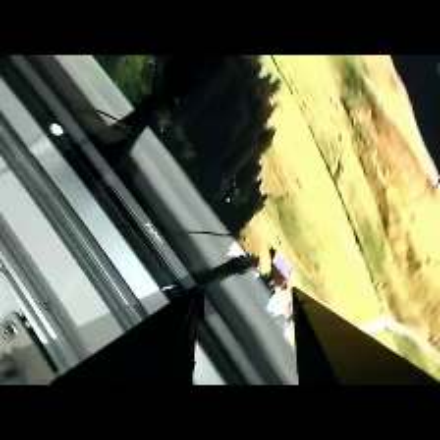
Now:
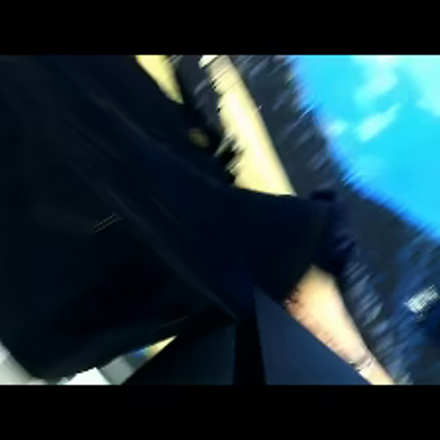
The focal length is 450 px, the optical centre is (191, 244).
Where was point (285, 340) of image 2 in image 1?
on the gripper
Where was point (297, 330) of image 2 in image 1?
on the gripper
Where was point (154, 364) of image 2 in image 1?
on the gripper
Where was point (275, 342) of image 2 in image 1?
on the gripper
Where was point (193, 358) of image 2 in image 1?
on the gripper
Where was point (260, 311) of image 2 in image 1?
on the gripper
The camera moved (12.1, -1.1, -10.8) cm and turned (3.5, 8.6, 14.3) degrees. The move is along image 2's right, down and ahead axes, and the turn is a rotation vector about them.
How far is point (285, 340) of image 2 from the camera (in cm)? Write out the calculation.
In image 1: it moves with the camera, so can't triangulate
Depth by eye ~ 12.0 cm
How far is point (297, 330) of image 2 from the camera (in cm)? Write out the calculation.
In image 1: it moves with the camera, so can't triangulate
Depth by eye ~ 12.8 cm
